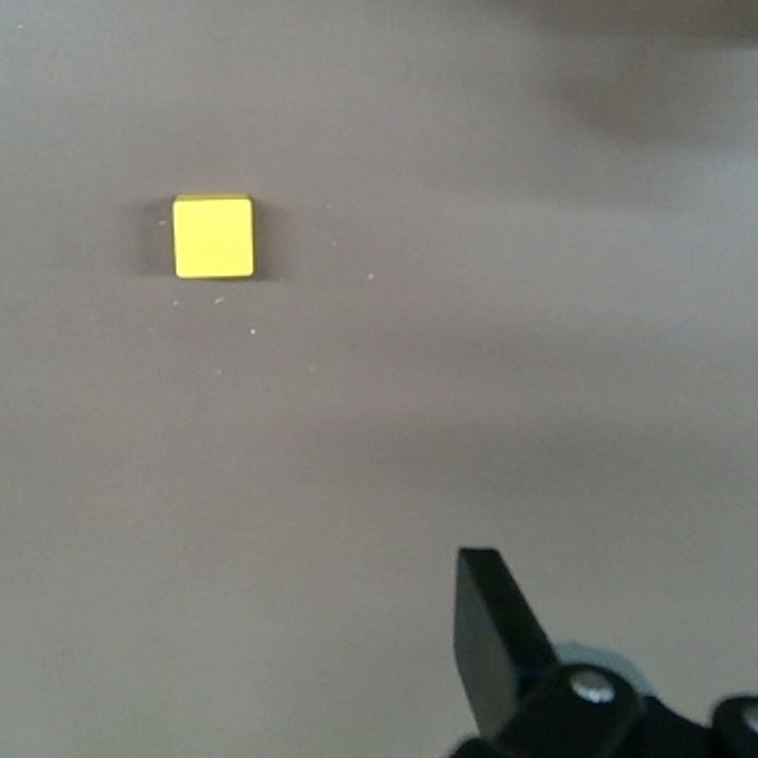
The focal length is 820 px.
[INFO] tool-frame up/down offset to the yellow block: 5 cm up
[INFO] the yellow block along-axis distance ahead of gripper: 37 cm
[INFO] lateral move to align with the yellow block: 3 cm left
